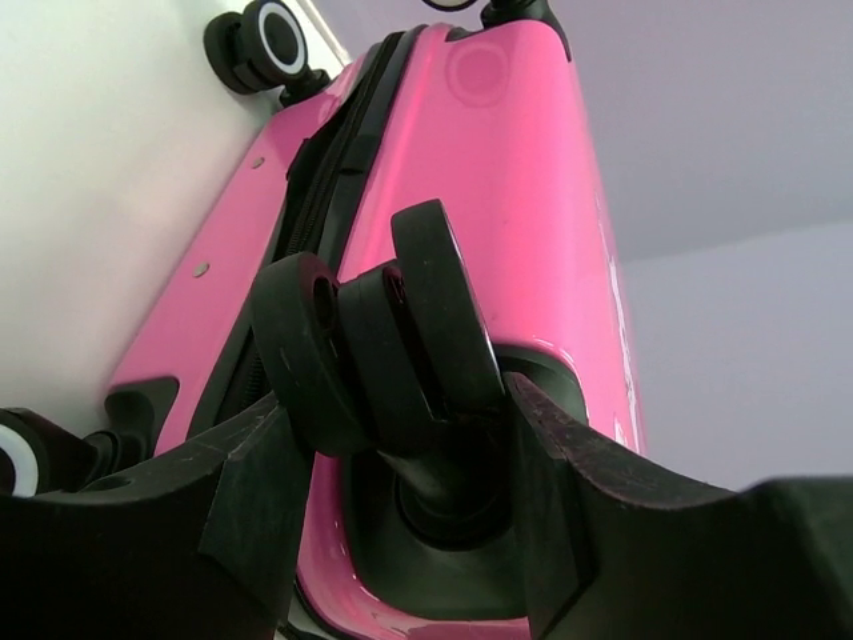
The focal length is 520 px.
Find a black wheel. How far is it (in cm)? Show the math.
Location: (445, 312)
Edge pixels: (409, 207), (479, 410)
Apparent size = √((479 − 409)² + (410 − 207)²) = 215 px
True size ≈ 5.3 cm
Distance = focal length × true size ÷ apparent size = 520 × 5.3 ÷ 215 = 12.8 cm
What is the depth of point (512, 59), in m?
0.284
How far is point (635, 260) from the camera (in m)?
0.917
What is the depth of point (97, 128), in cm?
28.0
